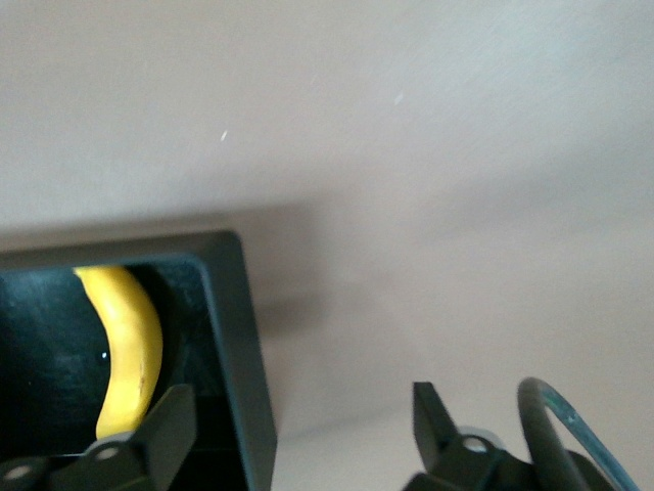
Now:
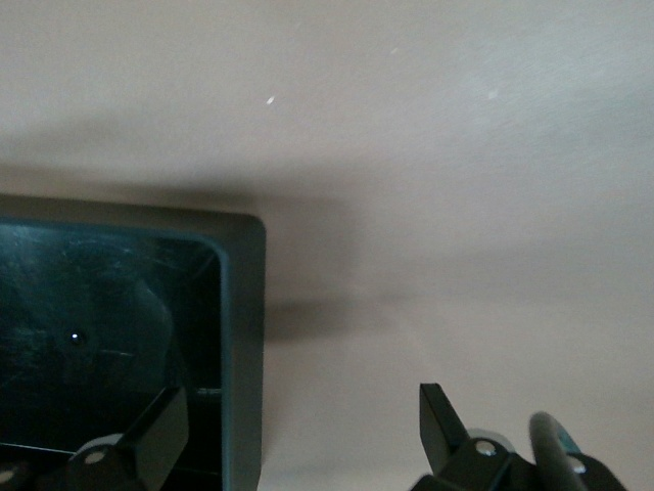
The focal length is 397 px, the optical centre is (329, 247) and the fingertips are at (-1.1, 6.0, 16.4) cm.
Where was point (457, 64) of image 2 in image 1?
[364, 81]
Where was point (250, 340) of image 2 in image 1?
[244, 337]
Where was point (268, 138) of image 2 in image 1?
[229, 165]
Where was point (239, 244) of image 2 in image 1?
[217, 255]
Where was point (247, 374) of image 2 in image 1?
[247, 365]
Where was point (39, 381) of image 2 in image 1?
[81, 397]
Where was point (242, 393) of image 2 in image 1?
[245, 381]
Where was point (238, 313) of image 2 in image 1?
[227, 318]
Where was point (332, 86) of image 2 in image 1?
[271, 115]
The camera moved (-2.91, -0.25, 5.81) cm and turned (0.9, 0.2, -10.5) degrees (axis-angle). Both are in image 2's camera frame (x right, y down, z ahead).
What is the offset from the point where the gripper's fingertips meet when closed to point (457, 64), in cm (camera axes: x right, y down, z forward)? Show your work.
In image 1: (364, 81)
Lens distortion: small
With the camera's turn undone = (364, 81) rotated by (-0.9, -0.2, 10.5) degrees = (391, 97)
Shift in x = 391 - 457 = -66 px
Pixels from centre = 391 - 329 = 62 px
Depth = (focal length * move right - pixels from centre * move ahead) / shift = (397 * (-2.91) - 62 * 5.81) / (-66) = (-1155.27 - 360.22) / (-66) = -1515.49 / (-66) = 23.0 cm
Right of the camera = (x - centre x) * depth / focal length = (457 - 329) * 23.0 / 397 = 7.4 cm
Down from the camera = (y - centre y) * depth / focal length = (64 - 247) * 23.0 / 397 = -10.6 cm
From the fingertips = (right, down, depth) - fingertips = (7.4, -10.6, 23.0) - (-1.1, 6.0, 16.4) = (8.5, -16.6, 6.6) cm
If I closed now, would that point be between the fingertips? no
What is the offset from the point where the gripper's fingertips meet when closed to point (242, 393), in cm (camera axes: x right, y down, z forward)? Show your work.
In image 1: (245, 381)
Lens distortion: small
With the camera's turn undone = (245, 381) rotated by (-0.9, -0.2, 10.5) degrees = (219, 370)
Shift in x = 219 - 242 = -23 px
Pixels from centre = 219 - 329 = -110 px
Depth = (focal length * move right - pixels from centre * move ahead) / shift = (397 * (-2.91) - (-110) * 5.81) / (-23) = (-1155.27 - (-639.1)) / (-23) = -516.17 / (-23) = 22.4 cm
Right of the camera = (x - centre x) * depth / focal length = (242 - 329) * 22.4 / 397 = -4.9 cm
Down from the camera = (y - centre y) * depth / focal length = (393 - 247) * 22.4 / 397 = 8.2 cm
From the fingertips = (right, down, depth) - fingertips = (-4.9, 8.2, 22.4) - (-1.1, 6.0, 16.4) = (-3.8, 2.2, 6.0) cm
If I closed now, would that point be between the fingertips? no
